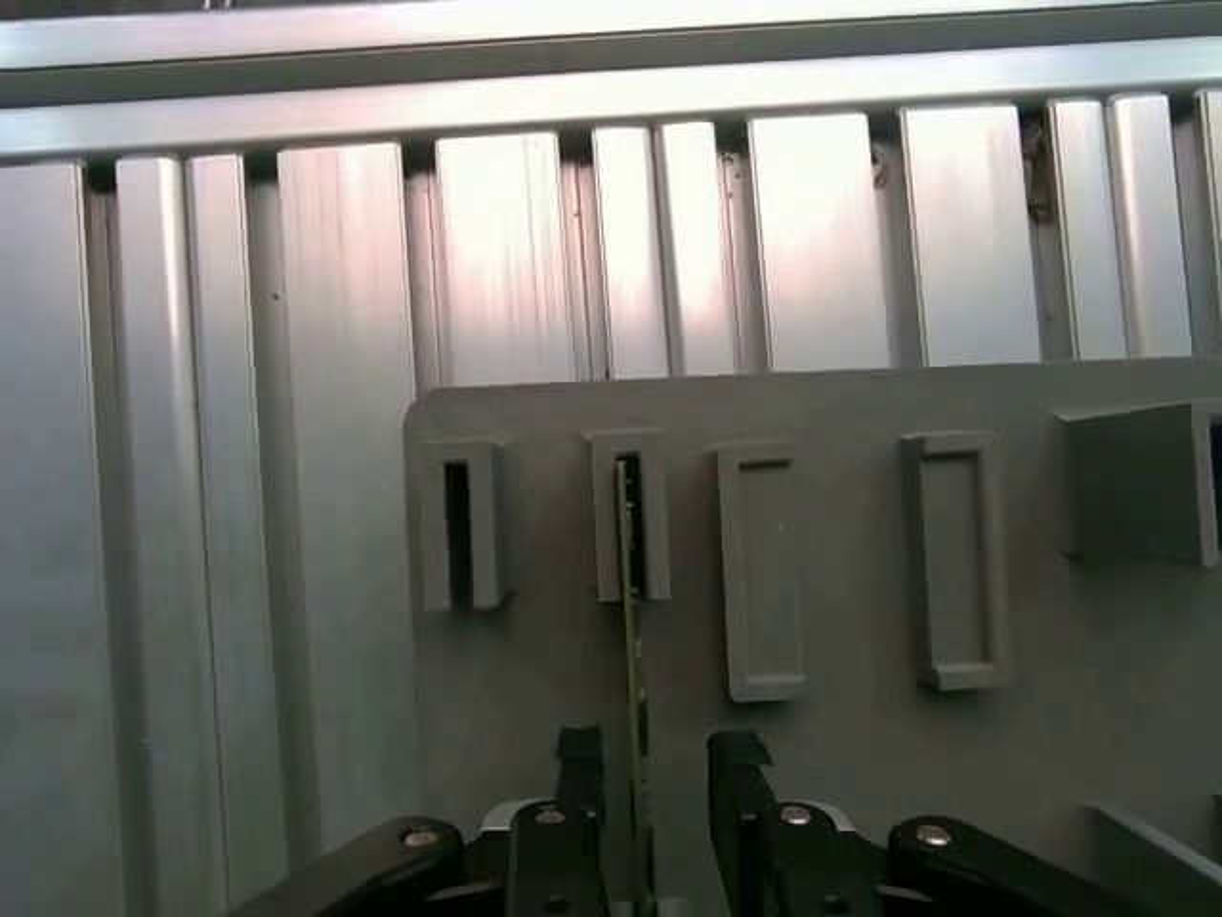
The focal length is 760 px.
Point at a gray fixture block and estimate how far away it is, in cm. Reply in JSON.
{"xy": [951, 469], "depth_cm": 17.3}
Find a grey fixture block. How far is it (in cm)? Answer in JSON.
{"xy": [760, 577], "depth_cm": 17.2}
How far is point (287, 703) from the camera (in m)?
0.186
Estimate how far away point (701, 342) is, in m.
0.190
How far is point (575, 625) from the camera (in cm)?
17.9
